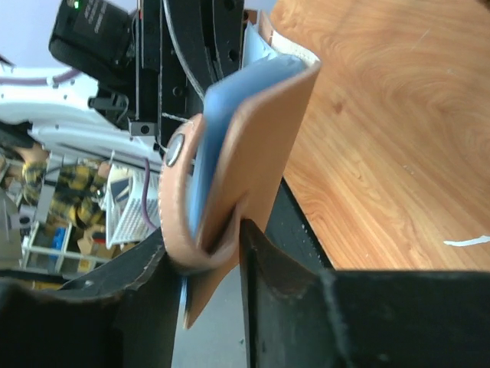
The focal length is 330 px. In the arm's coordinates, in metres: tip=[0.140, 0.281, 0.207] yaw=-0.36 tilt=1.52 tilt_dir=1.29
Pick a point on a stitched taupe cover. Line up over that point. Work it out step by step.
Stitched taupe cover: at (267, 119)
Where the gripper would land: (455, 285)
Gap right in the image ≈ 0.053 m, ignoring height (the point only appears left of the landing spot because of the viewpoint)
Gap up in the image ≈ 0.015 m
Image right, in the arm's axes = (cos(yaw), sin(yaw)) = (cos(-0.36), sin(-0.36)) = (0.936, -0.352)
Image up, in the arm's axes = (-sin(yaw), cos(yaw)) = (0.352, 0.936)
Move = gap right × image right + gap up × image up = 0.053 × (0.936, -0.352) + 0.015 × (0.352, 0.936) = (0.055, -0.005) m
Target = tip + move = (0.140, 0.281) + (0.055, -0.005) = (0.195, 0.276) m
Distance to move = √(0.055² + (-0.005)²) = 0.055 m
Lined up before moving (within 0.02 m)? 0.055 ≥ 0.02, so no
